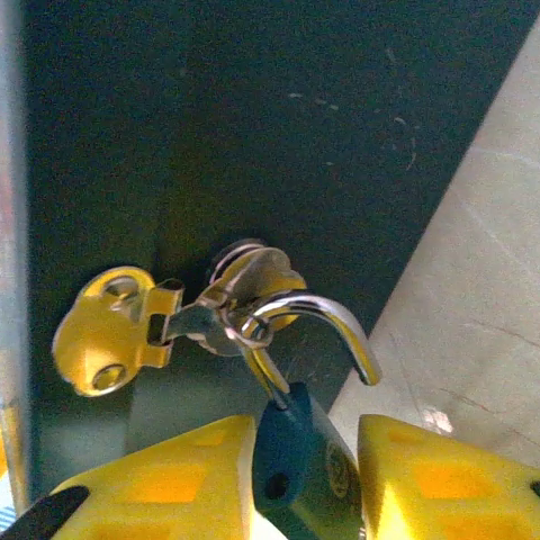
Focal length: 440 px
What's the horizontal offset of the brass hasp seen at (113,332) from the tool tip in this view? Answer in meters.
Estimate: 0.028 meters left.
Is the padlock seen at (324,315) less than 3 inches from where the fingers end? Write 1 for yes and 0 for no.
1
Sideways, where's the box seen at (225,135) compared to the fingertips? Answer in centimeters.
For the box seen at (225,135): 1.1 centimeters left.
